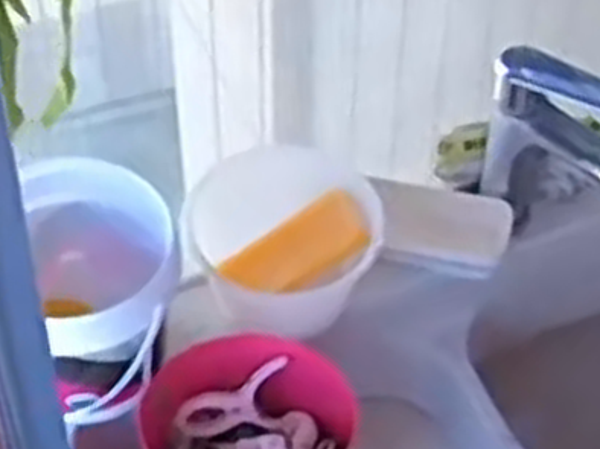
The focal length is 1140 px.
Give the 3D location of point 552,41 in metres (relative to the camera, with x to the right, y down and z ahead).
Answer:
(0.255, -0.185, 1.159)

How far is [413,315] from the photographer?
958 millimetres

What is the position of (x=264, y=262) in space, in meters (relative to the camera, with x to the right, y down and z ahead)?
(-0.028, 0.029, 0.881)

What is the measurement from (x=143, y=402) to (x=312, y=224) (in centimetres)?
18.5

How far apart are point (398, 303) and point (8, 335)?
49.9 cm

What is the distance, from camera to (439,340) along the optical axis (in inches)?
37.77

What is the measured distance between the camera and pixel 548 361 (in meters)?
1.137

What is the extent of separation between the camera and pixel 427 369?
0.964 meters

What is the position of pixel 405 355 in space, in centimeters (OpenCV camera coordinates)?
(9.0, 11.1, 97.0)

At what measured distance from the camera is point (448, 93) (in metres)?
1.104

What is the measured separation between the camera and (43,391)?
0.521m

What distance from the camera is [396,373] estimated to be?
3.239 ft

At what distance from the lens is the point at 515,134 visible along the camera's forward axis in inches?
35.57

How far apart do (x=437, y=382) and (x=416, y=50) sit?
0.314m

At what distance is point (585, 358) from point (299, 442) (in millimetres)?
384

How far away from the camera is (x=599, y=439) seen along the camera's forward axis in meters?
1.119

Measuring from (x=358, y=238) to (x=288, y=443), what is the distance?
16.8 cm

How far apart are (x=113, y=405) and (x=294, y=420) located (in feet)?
0.465
